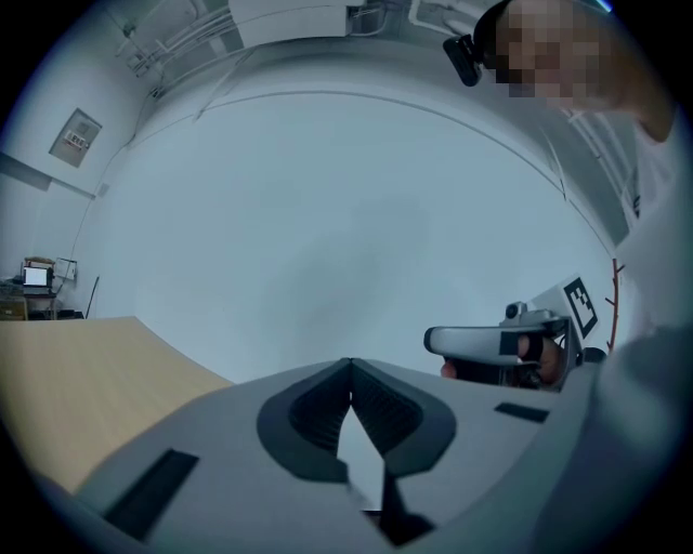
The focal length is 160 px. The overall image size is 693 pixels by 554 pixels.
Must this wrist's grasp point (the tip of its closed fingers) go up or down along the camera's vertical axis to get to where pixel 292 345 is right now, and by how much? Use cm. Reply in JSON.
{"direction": "down", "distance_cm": 15.9}

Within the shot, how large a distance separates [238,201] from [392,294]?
2.093 ft

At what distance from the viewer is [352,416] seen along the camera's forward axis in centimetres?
45.8

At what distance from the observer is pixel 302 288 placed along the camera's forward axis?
487mm

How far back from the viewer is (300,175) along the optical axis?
1.716 ft

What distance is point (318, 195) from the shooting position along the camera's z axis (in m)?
0.516

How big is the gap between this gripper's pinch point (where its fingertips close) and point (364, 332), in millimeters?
390

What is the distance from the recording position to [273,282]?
1.598 ft

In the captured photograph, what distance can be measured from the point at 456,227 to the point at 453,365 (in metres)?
0.556

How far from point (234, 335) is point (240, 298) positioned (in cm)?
13.3

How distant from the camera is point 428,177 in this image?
53.4 cm

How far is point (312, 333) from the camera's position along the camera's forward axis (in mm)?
476

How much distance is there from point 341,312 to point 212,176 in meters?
0.782

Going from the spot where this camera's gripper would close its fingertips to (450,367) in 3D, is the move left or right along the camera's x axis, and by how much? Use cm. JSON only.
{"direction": "right", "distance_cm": 9.5}

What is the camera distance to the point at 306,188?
51.8 cm

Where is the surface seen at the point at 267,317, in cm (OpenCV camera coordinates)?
(-24.8, 12.6, 47.8)

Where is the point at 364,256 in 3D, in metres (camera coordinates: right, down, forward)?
(0.054, -0.064, 0.499)

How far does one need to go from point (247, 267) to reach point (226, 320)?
197 millimetres

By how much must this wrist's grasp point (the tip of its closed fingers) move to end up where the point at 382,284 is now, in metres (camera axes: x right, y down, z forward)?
(0.102, -0.033, 0.384)

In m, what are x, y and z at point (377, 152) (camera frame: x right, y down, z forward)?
(0.119, -0.490, 0.539)

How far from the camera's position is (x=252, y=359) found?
0.465 meters

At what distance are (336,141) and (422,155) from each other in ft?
1.171
